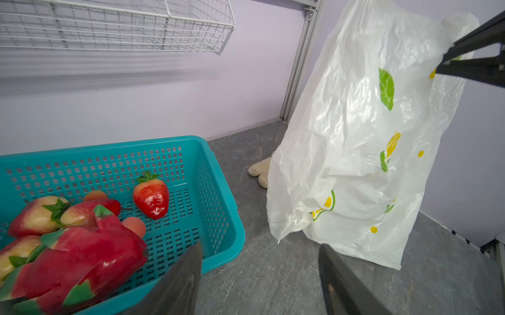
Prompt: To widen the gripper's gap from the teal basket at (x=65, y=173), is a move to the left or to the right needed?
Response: Right.

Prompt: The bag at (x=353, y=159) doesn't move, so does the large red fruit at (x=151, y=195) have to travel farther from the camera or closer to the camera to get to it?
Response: Closer.

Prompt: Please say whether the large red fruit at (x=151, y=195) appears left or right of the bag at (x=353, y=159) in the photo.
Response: Left.

